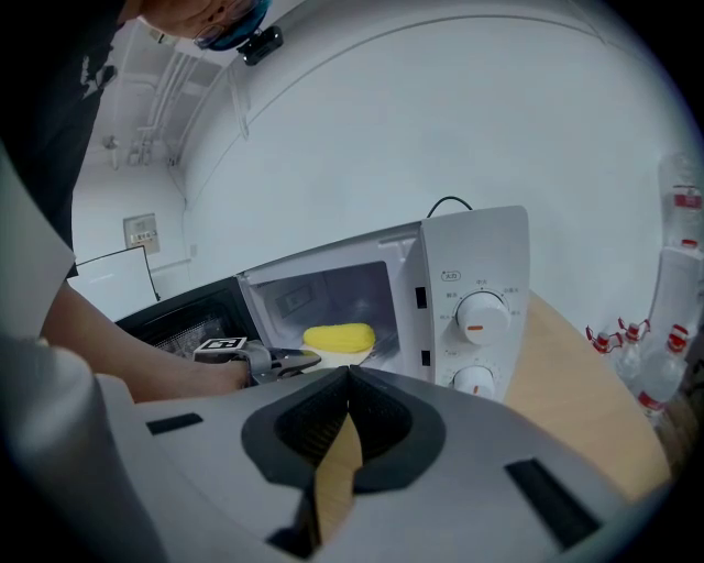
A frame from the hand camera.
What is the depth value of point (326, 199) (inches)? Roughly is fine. Around 29 inches
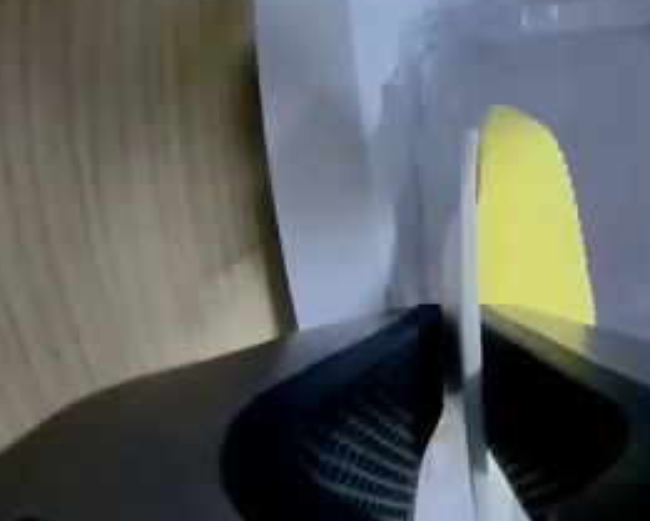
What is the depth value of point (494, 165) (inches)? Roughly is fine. Around 4 inches
